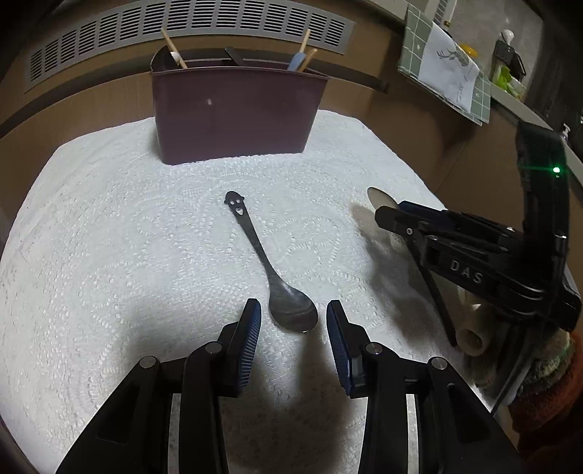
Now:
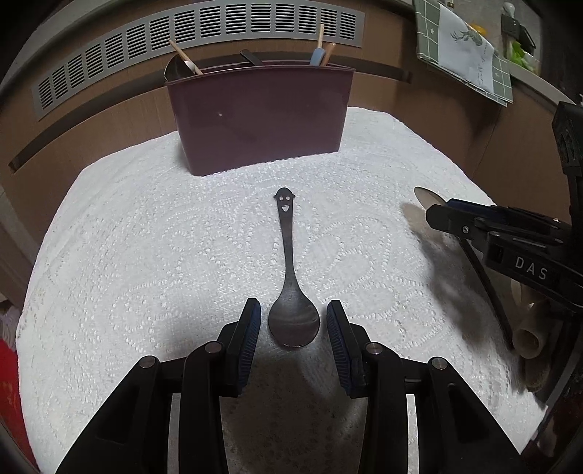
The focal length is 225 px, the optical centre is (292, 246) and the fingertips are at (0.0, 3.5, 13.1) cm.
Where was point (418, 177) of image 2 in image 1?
[376, 183]
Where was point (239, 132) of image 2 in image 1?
[211, 127]
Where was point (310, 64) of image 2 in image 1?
[288, 68]
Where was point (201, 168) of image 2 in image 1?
[172, 157]
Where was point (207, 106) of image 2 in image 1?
[186, 99]
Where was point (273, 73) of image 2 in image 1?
[251, 74]
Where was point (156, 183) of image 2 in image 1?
[129, 168]
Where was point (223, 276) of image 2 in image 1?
[183, 260]
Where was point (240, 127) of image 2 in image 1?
[213, 122]
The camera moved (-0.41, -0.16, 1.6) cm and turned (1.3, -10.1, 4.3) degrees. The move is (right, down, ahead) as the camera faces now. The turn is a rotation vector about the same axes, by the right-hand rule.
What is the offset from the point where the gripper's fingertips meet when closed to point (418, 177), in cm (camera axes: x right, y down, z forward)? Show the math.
Same point in image 1: (376, 183)
Lens distortion: too large to triangulate
Depth ≈ 22.9 cm
Right of the camera ≈ 15.1 cm
Down from the camera ≈ -8.3 cm
From the fingertips = (right, down, depth) − fingertips = (15.1, -8.3, 22.9) − (0.0, 3.5, 13.1) = (15.1, -11.8, 9.8) cm
Would the fingertips close on that exact spot? no
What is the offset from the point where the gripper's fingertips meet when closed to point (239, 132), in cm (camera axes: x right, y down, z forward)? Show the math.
Same point in image 1: (211, 127)
Lens distortion: too large to triangulate
Depth ≈ 19.2 cm
Right of the camera ≈ -5.1 cm
Down from the camera ≈ -11.0 cm
From the fingertips = (right, down, depth) − fingertips = (-5.1, -11.0, 19.2) − (0.0, 3.5, 13.1) = (-5.1, -14.5, 6.1) cm
Would the fingertips close on that exact spot? no
